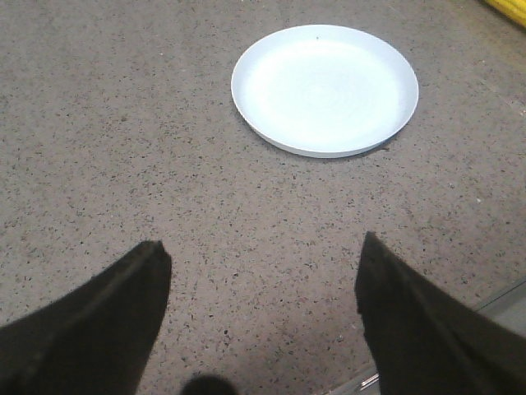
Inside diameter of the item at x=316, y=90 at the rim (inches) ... 7
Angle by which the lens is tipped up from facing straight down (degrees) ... 33
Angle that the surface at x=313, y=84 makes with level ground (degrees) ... 1
